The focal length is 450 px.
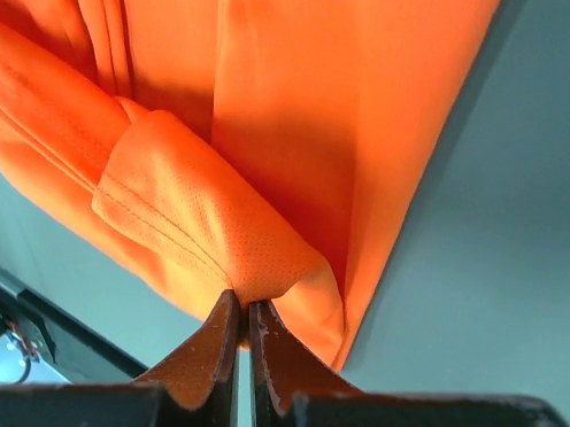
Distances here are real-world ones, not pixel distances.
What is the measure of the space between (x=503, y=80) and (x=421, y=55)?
0.074 feet

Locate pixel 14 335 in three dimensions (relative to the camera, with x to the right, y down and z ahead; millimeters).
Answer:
(-347, 157, 546)

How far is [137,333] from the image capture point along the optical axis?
349 millimetres

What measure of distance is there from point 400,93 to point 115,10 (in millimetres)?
117

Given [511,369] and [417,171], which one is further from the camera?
[511,369]

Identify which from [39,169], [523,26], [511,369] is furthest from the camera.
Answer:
[39,169]

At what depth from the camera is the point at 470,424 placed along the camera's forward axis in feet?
0.107

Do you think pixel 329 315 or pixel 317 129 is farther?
pixel 329 315

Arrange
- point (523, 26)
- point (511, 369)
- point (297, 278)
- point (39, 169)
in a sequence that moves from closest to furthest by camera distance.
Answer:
point (523, 26) → point (297, 278) → point (511, 369) → point (39, 169)

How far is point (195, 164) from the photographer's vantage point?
0.501 ft

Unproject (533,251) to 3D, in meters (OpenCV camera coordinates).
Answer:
(0.077, 0.012, 0.143)

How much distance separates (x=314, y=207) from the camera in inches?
6.82

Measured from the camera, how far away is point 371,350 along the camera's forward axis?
0.207 m

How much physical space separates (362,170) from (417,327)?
7.4 centimetres

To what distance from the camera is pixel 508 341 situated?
16.5cm

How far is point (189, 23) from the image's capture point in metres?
0.163

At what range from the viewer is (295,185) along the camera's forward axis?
172 millimetres

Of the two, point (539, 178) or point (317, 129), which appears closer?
point (539, 178)

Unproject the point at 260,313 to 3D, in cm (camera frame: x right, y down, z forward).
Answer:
(-0.7, 2.7, 11.8)

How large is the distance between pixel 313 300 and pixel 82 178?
0.343 feet

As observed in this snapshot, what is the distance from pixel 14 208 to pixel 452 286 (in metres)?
0.346

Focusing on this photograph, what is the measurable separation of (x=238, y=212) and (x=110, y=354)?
0.343 metres

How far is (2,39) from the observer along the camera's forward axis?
17.3cm
